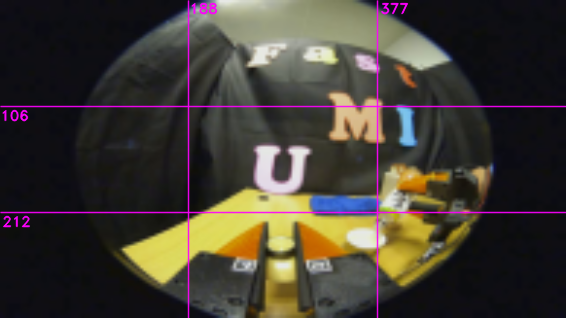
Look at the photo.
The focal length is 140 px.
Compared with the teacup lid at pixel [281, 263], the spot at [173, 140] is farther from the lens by 37.9 cm.
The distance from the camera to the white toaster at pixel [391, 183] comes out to 54.3 cm.
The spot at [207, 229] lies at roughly 28.0 cm from the camera.
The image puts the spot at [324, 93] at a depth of 71.4 cm.
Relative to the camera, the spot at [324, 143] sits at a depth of 73.0 cm.
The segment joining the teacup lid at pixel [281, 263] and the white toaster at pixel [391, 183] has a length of 71.3 cm.
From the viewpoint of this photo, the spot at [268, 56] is 77.9 cm away.
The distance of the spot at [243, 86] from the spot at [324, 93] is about 51.1 cm.
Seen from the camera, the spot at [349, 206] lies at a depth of 47.6 cm.
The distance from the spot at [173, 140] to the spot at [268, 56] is 93.1 cm.
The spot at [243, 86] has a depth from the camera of 76.8 cm.
